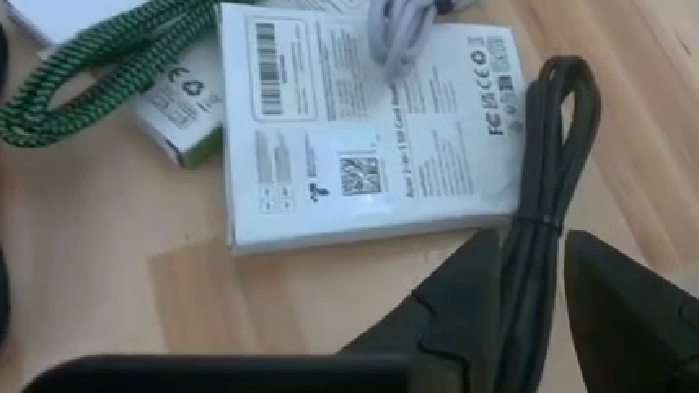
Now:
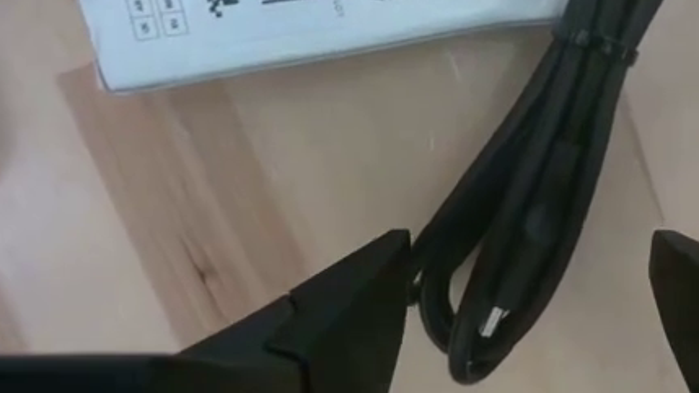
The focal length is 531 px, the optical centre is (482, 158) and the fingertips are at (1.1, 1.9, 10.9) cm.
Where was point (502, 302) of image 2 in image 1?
out of view
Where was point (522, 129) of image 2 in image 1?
[506, 268]
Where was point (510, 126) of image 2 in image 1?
[500, 266]
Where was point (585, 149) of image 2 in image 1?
[545, 283]
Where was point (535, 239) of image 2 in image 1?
[521, 346]
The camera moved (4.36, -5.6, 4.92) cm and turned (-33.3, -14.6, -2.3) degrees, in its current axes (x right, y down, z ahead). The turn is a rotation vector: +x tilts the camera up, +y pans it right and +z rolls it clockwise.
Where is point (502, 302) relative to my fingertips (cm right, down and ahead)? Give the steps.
Same point in image 1: out of view, so can't triangulate
Estimated depth ≈ 11.5 cm
Right of the camera = (x - centre x) × depth / focal length = (502 - 482) × 11.5 / 531 = 0.4 cm
Down from the camera = (y - centre y) × depth / focal length = (302 - 158) × 11.5 / 531 = 3.1 cm
From the fingertips = (right, down, depth) - fingertips = (0.4, 3.1, 11.5) - (1.1, 1.9, 10.9) = (-0.7, 1.2, 0.6) cm
Between the fingers? maybe
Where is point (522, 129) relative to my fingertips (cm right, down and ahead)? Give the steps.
Same point in image 1: (506, 268)
Lens distortion: small
Corrected for the turn = (506, 268) rotated by (33.3, 14.6, 2.3) degrees = (657, -52)
Parallax in y = -52 - 129 = -181 px
Pixels from centre = -52 - 158 = -210 px
Depth = (focal length × move down - pixels from centre × move ahead) / parallax = (531 × (-5.6) - (-210) × 4.92) / (-181) = (-2973.6 - (-1033.2)) / (-181) = -1940.4 / (-181) = 10.7 cm
Right of the camera = (x - centre x) × depth / focal length = (522 - 482) × 10.7 / 531 = 0.8 cm
Down from the camera = (y - centre y) × depth / focal length = (129 - 158) × 10.7 / 531 = -0.6 cm
From the fingertips = (right, down, depth) - fingertips = (0.8, -0.6, 10.7) - (1.1, 1.9, 10.9) = (-0.3, -2.5, -0.2) cm
Between the fingers? no
